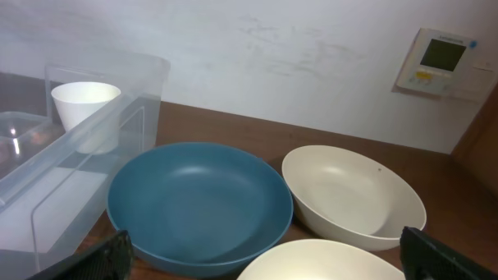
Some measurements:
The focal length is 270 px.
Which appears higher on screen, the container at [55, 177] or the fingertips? The container at [55, 177].
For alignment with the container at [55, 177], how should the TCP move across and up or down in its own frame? 14.8 cm left / 2.8 cm down.
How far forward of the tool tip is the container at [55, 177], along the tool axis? About 9.0 cm.
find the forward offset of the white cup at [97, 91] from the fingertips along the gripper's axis About 29.5 cm.
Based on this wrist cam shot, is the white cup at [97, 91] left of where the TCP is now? Yep.
